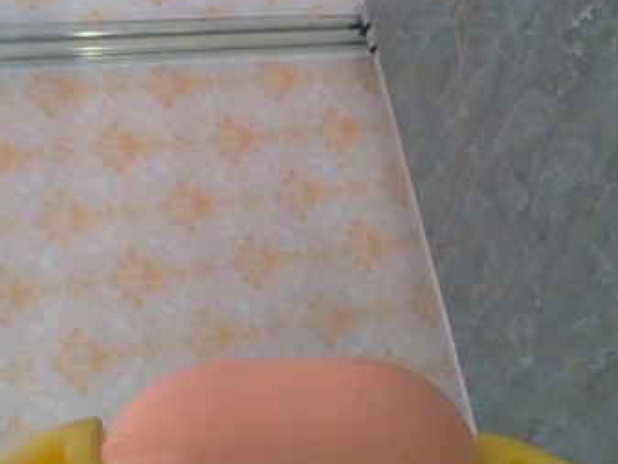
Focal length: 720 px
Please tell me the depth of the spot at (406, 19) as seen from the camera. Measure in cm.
69.9
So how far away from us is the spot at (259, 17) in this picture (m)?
0.816
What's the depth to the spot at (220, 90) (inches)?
31.9
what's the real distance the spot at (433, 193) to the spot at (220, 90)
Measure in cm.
27.9
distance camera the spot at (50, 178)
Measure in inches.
28.8
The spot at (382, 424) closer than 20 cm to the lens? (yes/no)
Yes
